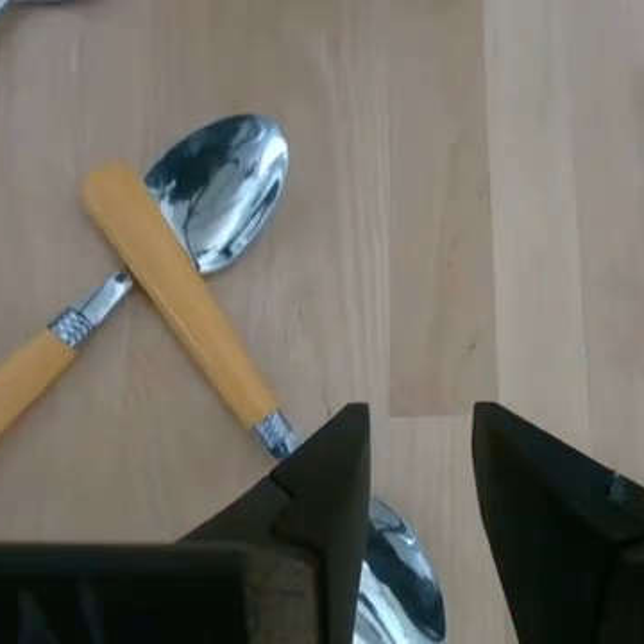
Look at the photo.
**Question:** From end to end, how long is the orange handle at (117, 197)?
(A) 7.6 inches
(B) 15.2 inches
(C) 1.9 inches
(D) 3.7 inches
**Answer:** D

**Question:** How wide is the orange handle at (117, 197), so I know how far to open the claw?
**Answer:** 0.7 inches

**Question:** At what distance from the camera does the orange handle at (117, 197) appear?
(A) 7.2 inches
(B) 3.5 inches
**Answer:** A

